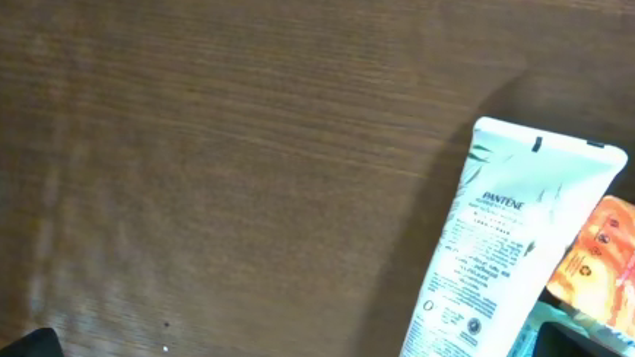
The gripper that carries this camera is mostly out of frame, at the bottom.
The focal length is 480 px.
**Tell me whether the jaws would still fall short of the white Pantene tube once pushed 0.09 m along their axis. Answer in JSON.**
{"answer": true}

**what sideways move puts the gripper in line with the white Pantene tube in metres? Answer in JSON. Use signs: + is right.**
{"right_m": 0.116}

